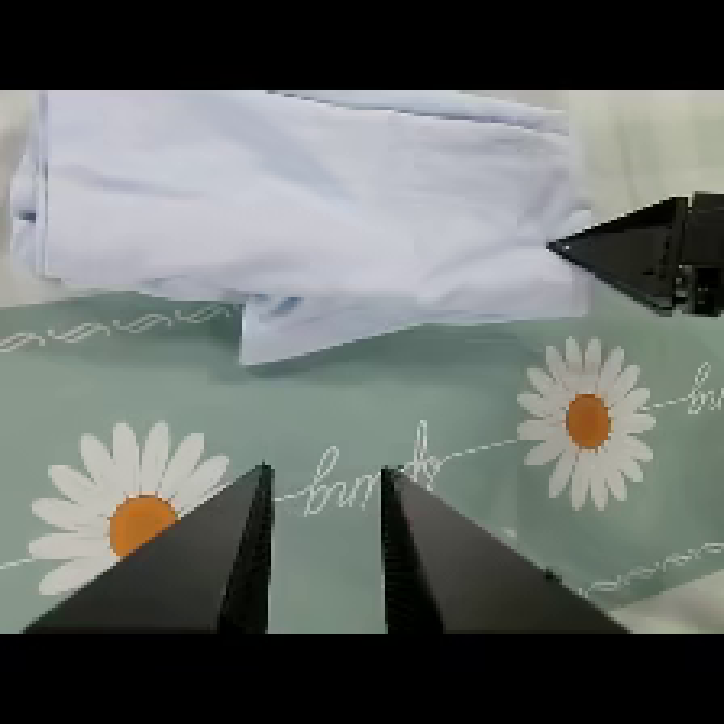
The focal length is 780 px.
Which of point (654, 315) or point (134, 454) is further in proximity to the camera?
point (654, 315)

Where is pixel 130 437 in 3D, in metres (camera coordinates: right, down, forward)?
(-0.112, 0.035, 0.422)

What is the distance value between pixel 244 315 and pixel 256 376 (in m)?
0.04

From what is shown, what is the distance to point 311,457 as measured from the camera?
46.2 centimetres

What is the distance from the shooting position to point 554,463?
1.731 feet

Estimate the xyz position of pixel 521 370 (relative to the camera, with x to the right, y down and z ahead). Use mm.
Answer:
(125, -3, 526)

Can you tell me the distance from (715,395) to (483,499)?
22.2 cm

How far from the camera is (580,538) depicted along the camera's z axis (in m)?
0.53

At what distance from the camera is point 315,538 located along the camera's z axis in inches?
18.01

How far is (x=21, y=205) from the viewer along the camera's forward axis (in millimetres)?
402

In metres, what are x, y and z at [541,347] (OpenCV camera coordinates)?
(0.140, -0.018, 0.534)

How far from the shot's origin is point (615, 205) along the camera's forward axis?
1.864 feet

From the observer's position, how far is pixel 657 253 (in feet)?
1.32

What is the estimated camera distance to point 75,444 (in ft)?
1.35

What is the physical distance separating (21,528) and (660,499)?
429 millimetres

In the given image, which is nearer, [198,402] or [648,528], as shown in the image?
[198,402]

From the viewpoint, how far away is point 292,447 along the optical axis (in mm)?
458

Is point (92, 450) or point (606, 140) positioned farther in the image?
point (606, 140)

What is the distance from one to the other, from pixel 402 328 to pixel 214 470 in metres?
0.15

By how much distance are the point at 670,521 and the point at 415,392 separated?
22.6cm

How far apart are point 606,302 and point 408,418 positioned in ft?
0.60
